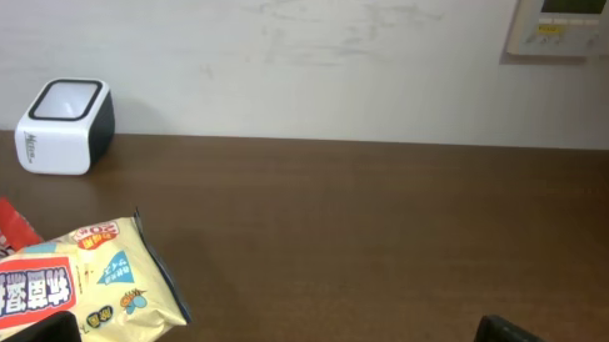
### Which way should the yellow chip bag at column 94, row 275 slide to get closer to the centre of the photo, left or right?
Right

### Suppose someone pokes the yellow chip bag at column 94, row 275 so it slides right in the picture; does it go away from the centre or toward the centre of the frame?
Toward the centre

